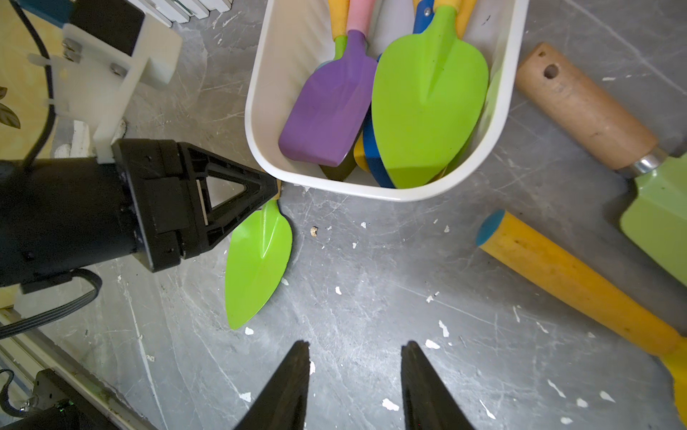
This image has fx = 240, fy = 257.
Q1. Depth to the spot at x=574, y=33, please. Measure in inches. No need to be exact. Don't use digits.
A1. six inches

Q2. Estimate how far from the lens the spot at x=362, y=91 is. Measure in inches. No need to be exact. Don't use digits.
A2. seven inches

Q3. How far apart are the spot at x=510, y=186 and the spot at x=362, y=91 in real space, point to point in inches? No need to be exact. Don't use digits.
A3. five inches

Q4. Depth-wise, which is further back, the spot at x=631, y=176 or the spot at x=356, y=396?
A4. the spot at x=356, y=396

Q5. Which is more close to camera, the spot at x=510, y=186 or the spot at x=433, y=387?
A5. the spot at x=433, y=387

